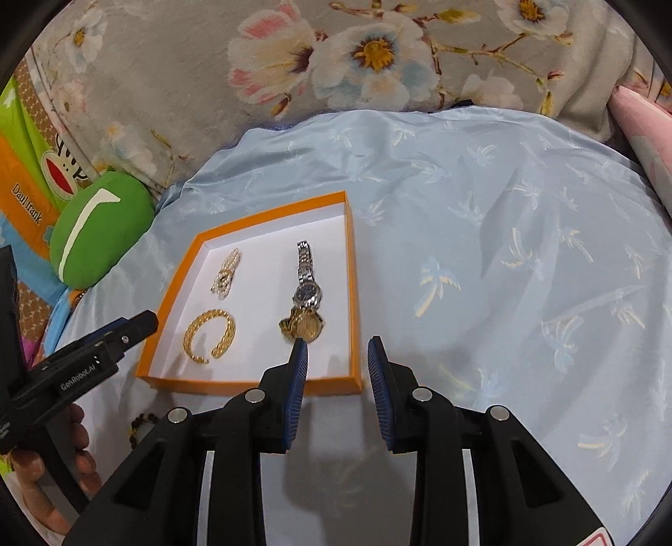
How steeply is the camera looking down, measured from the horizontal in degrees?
45°

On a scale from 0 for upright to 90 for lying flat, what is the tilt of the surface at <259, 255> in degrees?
89°

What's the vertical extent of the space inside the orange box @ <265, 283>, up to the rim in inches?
1 in

